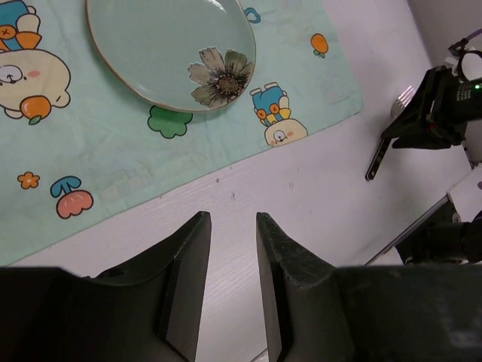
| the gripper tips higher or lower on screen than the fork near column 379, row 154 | lower |
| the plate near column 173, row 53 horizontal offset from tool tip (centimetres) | left 7.5 |
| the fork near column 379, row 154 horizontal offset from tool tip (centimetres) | right 23.4 |
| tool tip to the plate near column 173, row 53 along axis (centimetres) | 25.8 |
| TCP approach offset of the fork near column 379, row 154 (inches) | 10.5 |
